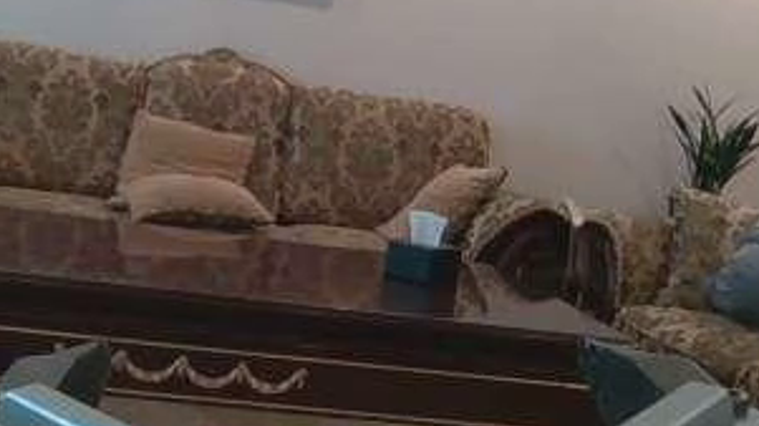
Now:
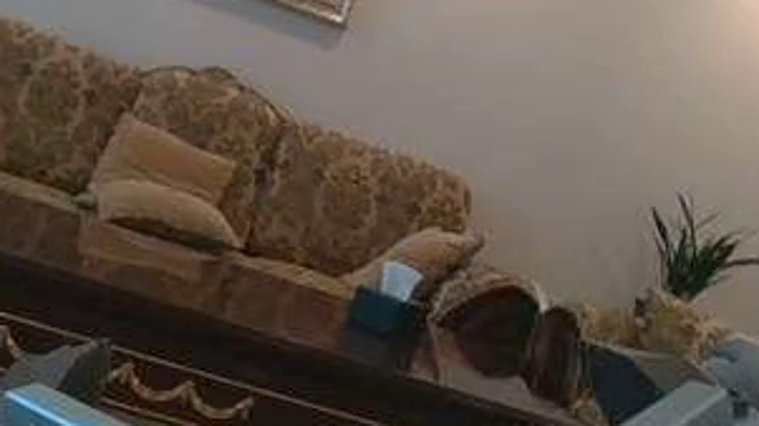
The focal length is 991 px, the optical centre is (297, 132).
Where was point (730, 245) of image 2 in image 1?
[751, 127]
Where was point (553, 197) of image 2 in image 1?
[570, 113]
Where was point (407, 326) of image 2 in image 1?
[443, 271]
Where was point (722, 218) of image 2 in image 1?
[739, 101]
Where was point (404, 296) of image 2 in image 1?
[435, 242]
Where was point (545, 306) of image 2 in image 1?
[578, 221]
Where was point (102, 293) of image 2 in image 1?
[144, 297]
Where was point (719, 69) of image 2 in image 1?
out of view
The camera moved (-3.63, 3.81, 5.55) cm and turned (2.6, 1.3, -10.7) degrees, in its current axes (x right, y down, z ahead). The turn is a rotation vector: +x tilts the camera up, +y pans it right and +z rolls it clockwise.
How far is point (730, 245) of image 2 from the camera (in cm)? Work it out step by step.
Match in image 1: (751, 127)
Lens distortion: small
Corrected for the turn = (751, 127) rotated by (-2.6, -1.3, 10.7) degrees = (714, 253)
Parallax in x = 714 − 730 = -16 px
Pixels from centre = 714 − 297 = 417 px
Depth = (focal length × move right − pixels from centre × move ahead) ÷ parallax = (991 × (-3.63) − 417 × 5.55) ÷ (-16) = (-3597.33 − 2314.35) ÷ (-16) = -5911.68 ÷ (-16) = 369.5 cm
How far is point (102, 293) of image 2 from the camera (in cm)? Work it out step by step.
Match in image 1: (144, 297)
Lens distortion: small
Corrected for the turn = (144, 297) rotated by (-2.6, -1.3, 10.7) degrees = (87, 310)
Parallax in y = 310 − 293 = 17 px
Pixels from centre = 310 − 132 = 178 px
Depth = (focal length × move down − pixels from centre × move ahead) ÷ parallax = (991 × 3.81 − 178 × 5.55) ÷ 17 = (3775.71 − 987.9) ÷ 17 = 2787.81 ÷ 17 = 164.0 cm
